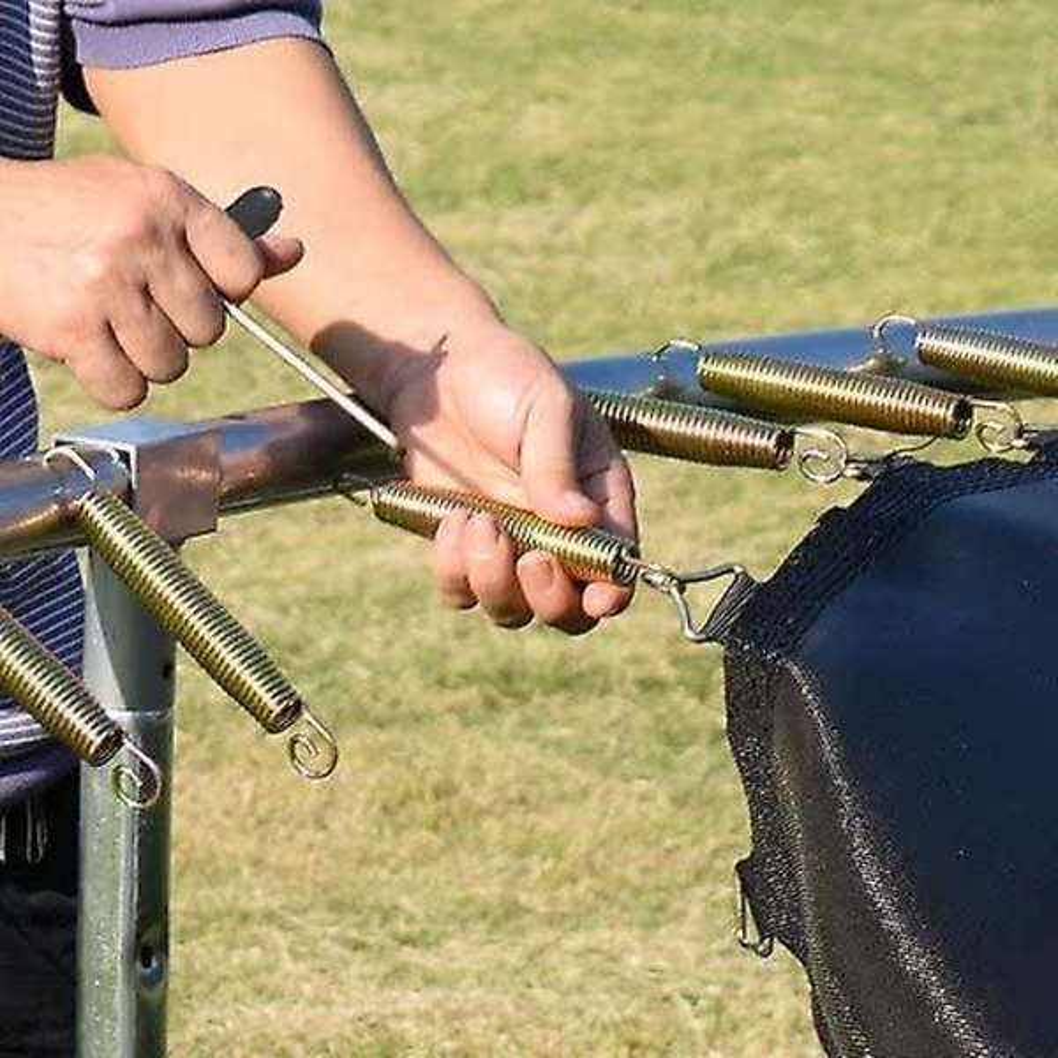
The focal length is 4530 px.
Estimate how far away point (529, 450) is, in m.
1.960
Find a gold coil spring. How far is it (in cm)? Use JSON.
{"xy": [198, 623], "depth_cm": 182.4}
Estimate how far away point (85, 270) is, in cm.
181.6
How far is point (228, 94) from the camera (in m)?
2.267
